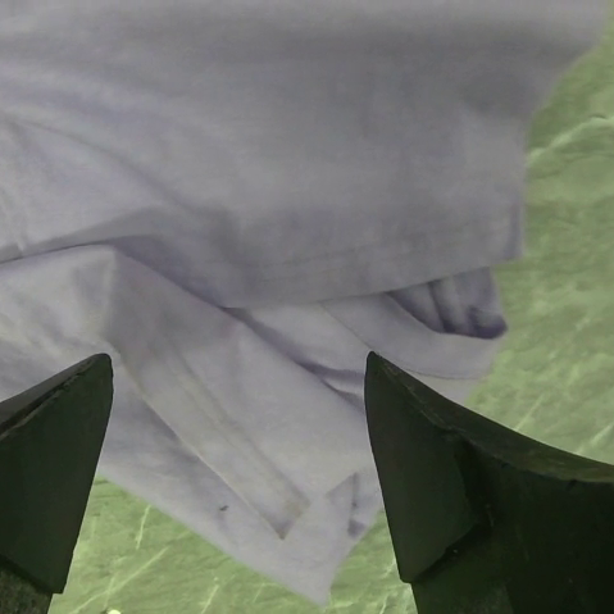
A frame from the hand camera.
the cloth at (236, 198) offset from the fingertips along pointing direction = 66mm
